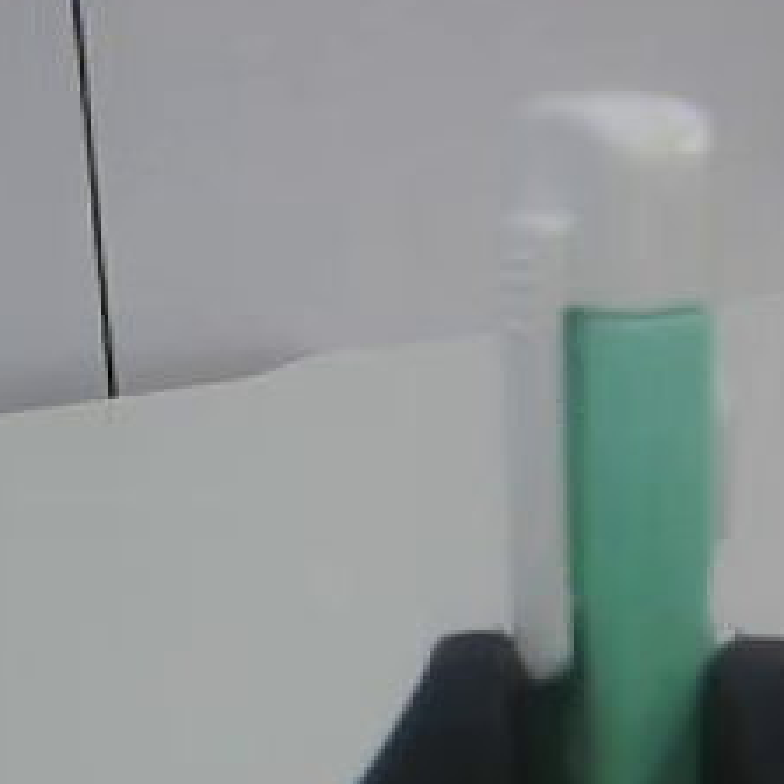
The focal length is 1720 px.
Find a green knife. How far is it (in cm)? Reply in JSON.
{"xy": [638, 691], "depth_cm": 11.3}
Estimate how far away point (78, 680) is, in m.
0.578
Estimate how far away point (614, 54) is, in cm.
91.4
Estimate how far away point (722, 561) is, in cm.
66.1
